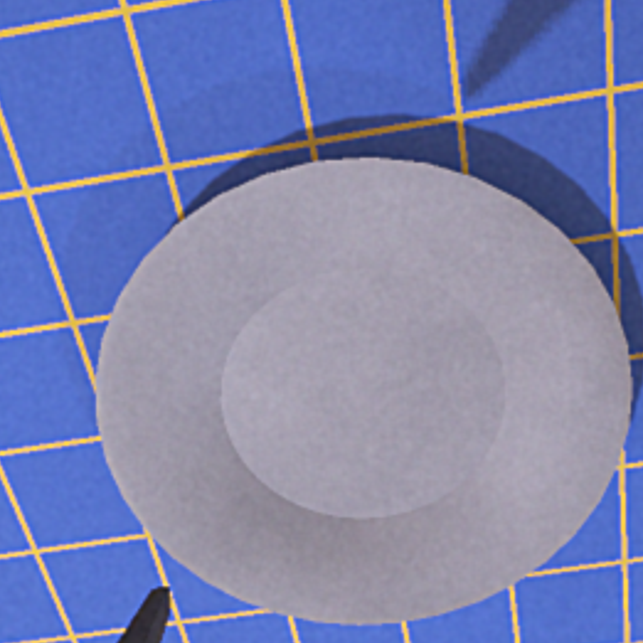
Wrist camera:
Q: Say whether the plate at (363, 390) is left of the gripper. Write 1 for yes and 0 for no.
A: 1
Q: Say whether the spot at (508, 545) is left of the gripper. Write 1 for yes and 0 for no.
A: 0
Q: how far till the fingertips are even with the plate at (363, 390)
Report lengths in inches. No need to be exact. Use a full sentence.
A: The approach depth from the fingertips to the plate at (363, 390) is about 5in.
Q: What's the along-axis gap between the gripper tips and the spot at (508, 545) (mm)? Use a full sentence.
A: The spot at (508, 545) lies ahead of the gripper tips, along the gripper axis, by 115mm.
